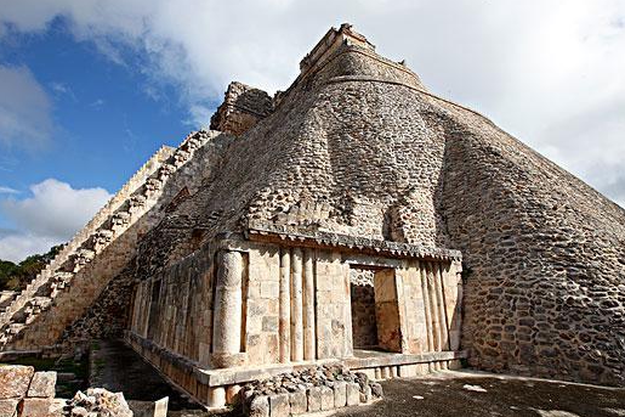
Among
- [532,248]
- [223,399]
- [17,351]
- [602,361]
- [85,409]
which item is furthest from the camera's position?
[17,351]

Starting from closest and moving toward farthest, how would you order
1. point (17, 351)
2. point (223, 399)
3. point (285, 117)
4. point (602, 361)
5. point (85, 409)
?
point (85, 409)
point (223, 399)
point (602, 361)
point (17, 351)
point (285, 117)

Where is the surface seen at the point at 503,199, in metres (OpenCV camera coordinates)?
(5.55, -0.26, 10.00)

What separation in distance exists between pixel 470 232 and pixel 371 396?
6530mm

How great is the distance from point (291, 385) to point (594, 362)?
6.11 m

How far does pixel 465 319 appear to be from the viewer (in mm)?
8829

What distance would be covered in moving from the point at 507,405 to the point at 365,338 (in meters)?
4.66

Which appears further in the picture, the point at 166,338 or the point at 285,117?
the point at 285,117

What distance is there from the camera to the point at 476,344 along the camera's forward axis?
8479mm

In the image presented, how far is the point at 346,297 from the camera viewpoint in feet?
22.0

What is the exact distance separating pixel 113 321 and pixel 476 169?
599 inches

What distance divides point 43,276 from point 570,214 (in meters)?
19.5

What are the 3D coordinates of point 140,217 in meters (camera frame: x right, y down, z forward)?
(-8.83, 0.41, 16.95)

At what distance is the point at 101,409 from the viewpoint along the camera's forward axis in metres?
3.69

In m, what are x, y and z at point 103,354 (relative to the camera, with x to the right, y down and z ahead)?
(-5.94, 4.12, 9.49)

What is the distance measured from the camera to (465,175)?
39.7ft

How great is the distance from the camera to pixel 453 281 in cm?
896

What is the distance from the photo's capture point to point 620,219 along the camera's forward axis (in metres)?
13.3

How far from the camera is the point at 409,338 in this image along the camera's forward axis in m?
7.75

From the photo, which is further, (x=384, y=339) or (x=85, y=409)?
(x=384, y=339)

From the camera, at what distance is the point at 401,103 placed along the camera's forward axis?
670 inches

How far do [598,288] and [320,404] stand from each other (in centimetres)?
662

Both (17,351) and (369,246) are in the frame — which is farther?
(17,351)
